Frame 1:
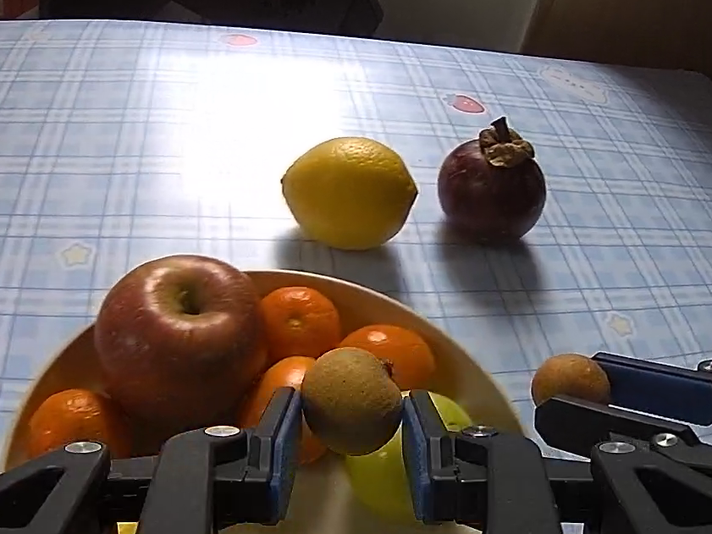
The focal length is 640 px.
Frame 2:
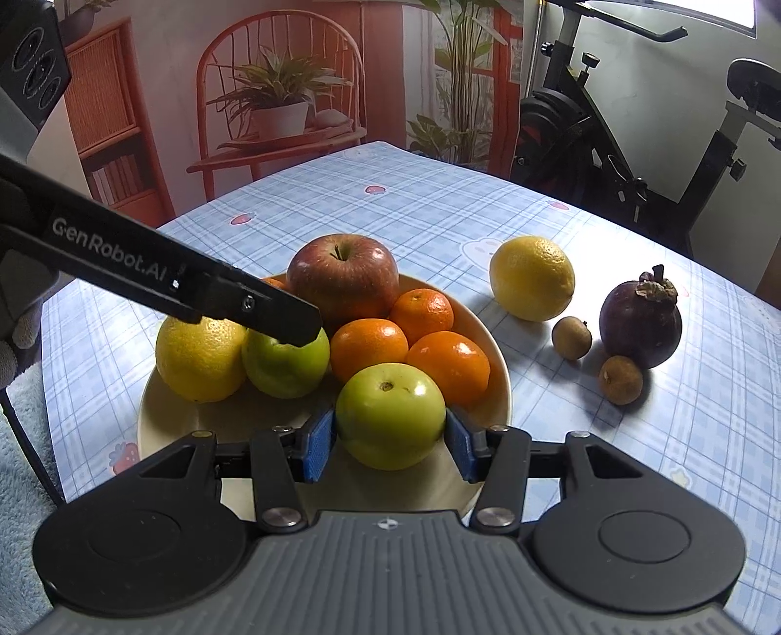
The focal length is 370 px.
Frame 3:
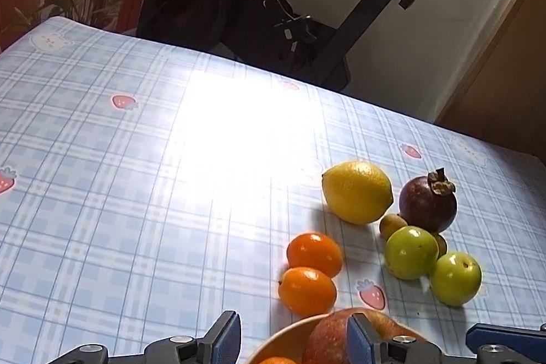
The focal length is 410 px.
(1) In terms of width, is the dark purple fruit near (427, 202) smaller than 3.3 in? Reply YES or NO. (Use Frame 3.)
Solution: YES
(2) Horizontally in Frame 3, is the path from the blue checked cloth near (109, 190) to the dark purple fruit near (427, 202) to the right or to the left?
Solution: Right
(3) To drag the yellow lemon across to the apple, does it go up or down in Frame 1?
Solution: Down
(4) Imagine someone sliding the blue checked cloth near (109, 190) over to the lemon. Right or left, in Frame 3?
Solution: Right
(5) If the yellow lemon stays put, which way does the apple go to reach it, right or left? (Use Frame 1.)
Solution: Right
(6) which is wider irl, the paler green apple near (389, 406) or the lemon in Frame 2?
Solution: The lemon
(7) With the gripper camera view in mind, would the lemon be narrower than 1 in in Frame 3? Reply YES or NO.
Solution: NO
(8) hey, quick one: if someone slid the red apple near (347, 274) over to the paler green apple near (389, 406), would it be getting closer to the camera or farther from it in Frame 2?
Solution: Closer
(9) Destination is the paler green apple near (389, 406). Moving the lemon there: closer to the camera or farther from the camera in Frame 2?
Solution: Closer
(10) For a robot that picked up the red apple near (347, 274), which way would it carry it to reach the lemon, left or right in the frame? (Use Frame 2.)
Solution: Right
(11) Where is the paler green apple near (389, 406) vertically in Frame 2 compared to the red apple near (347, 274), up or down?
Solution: Down
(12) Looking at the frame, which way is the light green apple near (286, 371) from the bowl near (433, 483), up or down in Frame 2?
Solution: Up
